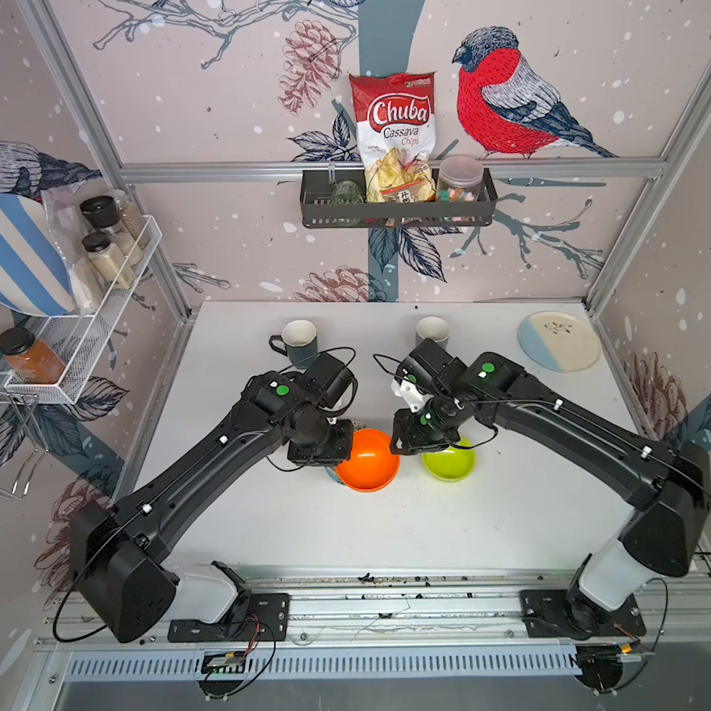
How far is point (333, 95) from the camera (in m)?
0.867
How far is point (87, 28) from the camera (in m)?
0.754
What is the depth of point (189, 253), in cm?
113.7
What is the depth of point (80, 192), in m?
0.859
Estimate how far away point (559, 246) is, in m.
1.174
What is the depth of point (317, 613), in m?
0.758
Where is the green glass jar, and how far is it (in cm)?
(345, 193), 94.6 cm
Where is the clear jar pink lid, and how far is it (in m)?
(461, 178), 0.829 m
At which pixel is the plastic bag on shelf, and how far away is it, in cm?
(64, 205), 72.3 cm
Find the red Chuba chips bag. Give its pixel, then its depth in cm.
(395, 112), 80.4 cm
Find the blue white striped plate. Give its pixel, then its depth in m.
(9, 243), 0.681 m
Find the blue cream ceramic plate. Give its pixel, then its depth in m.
(551, 340), 1.158 m
